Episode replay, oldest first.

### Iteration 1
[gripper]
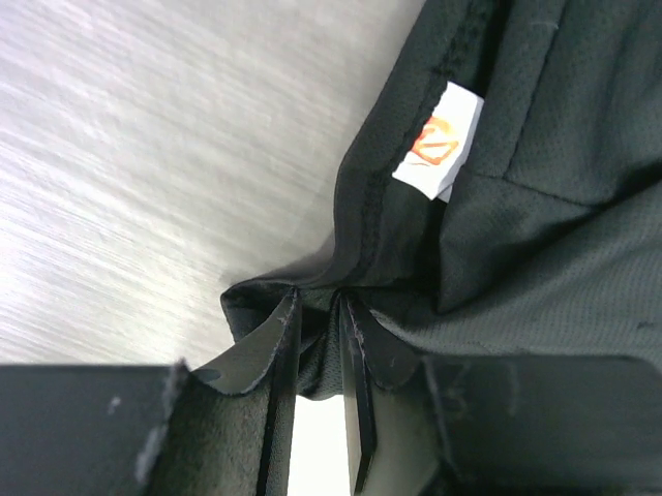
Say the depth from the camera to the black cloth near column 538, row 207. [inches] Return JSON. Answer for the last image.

{"estimate_in": 4.5}


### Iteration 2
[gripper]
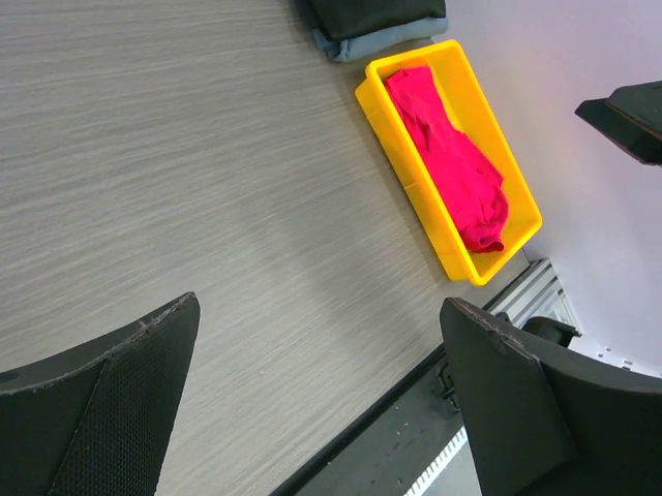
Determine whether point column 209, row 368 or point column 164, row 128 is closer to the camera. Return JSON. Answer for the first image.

{"estimate": "point column 209, row 368"}

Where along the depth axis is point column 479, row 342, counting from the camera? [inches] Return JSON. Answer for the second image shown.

{"estimate_in": 4.5}

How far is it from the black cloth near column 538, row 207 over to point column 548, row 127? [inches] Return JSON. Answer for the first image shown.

{"estimate_in": 0.9}

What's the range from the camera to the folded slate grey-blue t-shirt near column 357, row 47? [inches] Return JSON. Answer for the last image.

{"estimate_in": 23.3}

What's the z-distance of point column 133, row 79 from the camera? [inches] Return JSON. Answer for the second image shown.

{"estimate_in": 17.9}

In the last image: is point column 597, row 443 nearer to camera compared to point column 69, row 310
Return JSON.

{"estimate": true}

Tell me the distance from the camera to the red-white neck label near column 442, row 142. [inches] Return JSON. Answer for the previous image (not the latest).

{"estimate_in": 4.3}

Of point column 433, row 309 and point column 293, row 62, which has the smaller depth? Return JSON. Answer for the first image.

{"estimate": "point column 293, row 62"}

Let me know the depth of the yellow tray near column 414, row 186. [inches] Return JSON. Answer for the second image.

{"estimate_in": 24.5}

